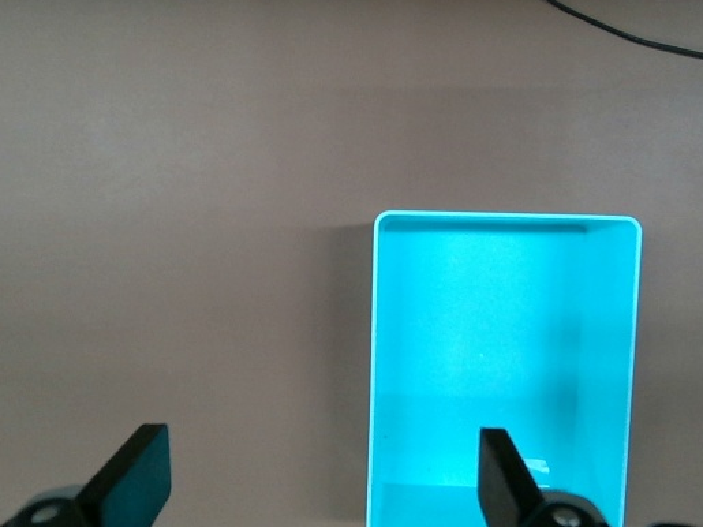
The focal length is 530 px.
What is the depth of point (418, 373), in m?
0.59
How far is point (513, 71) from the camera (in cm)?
56.7
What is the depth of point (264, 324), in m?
0.59
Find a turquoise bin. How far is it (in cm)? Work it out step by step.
Pixel: (504, 311)
Endpoints: (371, 378), (631, 385)
Size in pixels = √((631 − 371)² + (385 − 378)²) = 260 px
Actual size ≈ 26.3 cm
Distance = focal length × actual size / size in pixels = 530 × 26.3 / 260 = 53.6 cm
